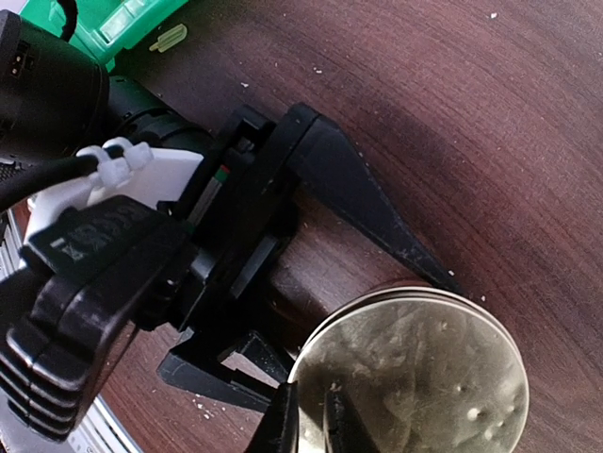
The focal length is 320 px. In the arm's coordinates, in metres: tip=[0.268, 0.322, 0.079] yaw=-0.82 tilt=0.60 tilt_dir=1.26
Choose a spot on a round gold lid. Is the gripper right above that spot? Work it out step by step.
Round gold lid: pixel (430, 370)
Where the gripper would land: (311, 396)
Error right in the picture ~ 0.037 m
Error up in the picture ~ 0.009 m
Picture right, in the arm's axes = (cos(yaw), sin(yaw)) = (cos(-0.82), sin(-0.82)) = (0.682, -0.731)
Picture up, in the arm's axes = (-sin(yaw), cos(yaw)) = (0.731, 0.682)
Move = error right * picture right + error up * picture up = 0.037 * (0.682, -0.731) + 0.009 * (0.731, 0.682) = (0.032, -0.021) m
New position = tip + move = (0.268, 0.322) + (0.032, -0.021) = (0.300, 0.301) m
Distance to move = sqrt(0.032**2 + (-0.021)**2) = 0.038 m
Lined up (within 0.02 m)? 0.038 >= 0.02, so no
